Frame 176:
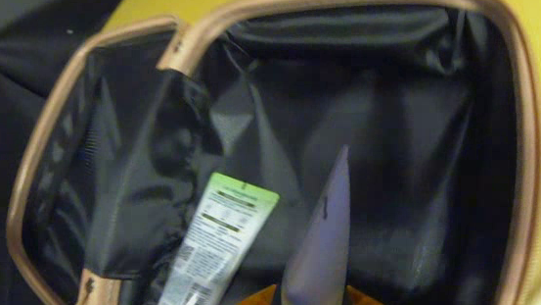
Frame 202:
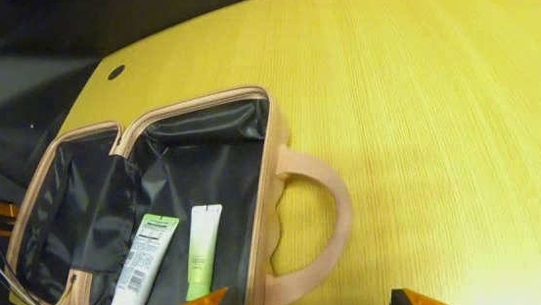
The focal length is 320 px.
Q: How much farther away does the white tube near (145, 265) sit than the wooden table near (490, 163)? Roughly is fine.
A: 7 cm
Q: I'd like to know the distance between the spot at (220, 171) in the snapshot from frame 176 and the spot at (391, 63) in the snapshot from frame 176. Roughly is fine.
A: 16 cm
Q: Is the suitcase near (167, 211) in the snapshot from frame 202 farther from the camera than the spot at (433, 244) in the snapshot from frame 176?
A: yes
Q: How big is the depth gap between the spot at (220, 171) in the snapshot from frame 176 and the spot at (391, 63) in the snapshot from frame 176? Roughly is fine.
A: 4 cm
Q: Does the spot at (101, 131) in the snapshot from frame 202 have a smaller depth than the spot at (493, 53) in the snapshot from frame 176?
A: no
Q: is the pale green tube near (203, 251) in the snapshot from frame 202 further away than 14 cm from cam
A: yes
